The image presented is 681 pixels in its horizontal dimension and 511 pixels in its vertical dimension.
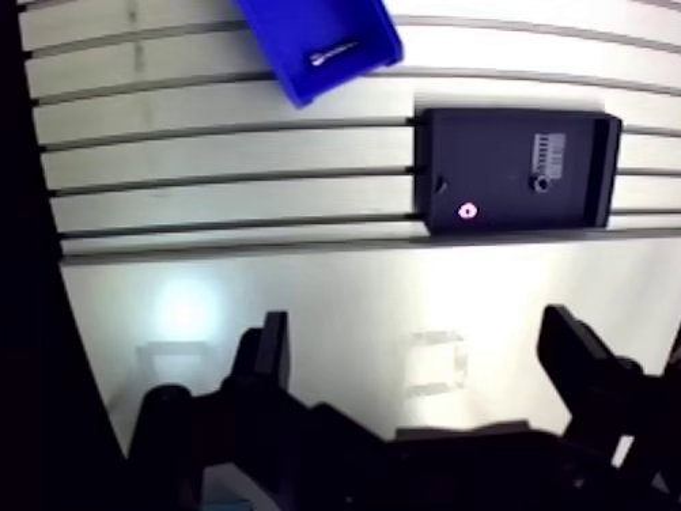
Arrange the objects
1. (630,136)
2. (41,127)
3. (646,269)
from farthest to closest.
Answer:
(646,269) → (630,136) → (41,127)

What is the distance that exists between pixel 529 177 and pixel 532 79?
10.3 cm

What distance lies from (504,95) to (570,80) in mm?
81

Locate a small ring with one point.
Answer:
(468, 212)

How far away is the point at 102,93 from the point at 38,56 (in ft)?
0.270

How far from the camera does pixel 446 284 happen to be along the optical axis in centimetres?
56.2

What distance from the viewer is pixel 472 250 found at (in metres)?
0.547

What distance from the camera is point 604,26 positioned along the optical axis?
1.488 ft

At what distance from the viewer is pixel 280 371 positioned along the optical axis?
0.469ft

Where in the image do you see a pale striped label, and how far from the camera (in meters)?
(548, 148), 0.506 meters

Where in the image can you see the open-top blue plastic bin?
(273,41)

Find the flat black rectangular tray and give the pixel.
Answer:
(487, 137)

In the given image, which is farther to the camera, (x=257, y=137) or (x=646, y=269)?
(x=646, y=269)

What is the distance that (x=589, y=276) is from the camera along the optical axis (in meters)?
0.575

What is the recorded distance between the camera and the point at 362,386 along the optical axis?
61.7 cm

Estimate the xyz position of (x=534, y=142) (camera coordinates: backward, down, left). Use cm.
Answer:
(-50.2, -11.7, -20.0)

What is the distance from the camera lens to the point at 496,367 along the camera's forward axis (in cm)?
62.2

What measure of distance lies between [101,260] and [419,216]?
34.3 cm

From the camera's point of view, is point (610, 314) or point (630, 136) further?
point (610, 314)

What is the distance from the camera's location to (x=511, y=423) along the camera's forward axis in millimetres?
672

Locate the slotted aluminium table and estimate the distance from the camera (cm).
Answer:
(229, 151), 49.0 cm

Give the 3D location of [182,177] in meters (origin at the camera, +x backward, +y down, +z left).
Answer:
(-0.504, -0.079, 0.158)
